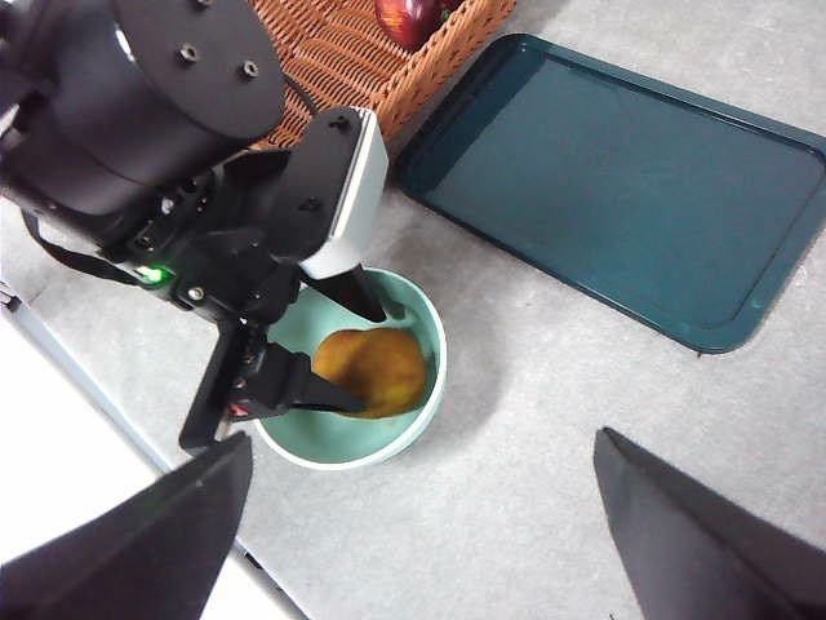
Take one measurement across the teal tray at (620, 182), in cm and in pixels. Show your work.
Physical size ≈ 27.0 cm
Edge pixels: (457, 85), (798, 264)
Size in the image = √((798 - 457)² + (264 - 85)²) = 385 px
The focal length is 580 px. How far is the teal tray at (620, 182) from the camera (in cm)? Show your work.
Distance from the camera = focal length · physical size / size in the image = 580 · 27.0 / 385 = 40.7 cm
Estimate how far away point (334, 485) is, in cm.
36.0
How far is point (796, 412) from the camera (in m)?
0.313
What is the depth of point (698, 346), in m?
0.335
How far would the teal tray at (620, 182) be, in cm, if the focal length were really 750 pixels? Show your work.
Distance from the camera = focal length · physical size / size in the image = 750 · 27.0 / 385 = 52.6 cm
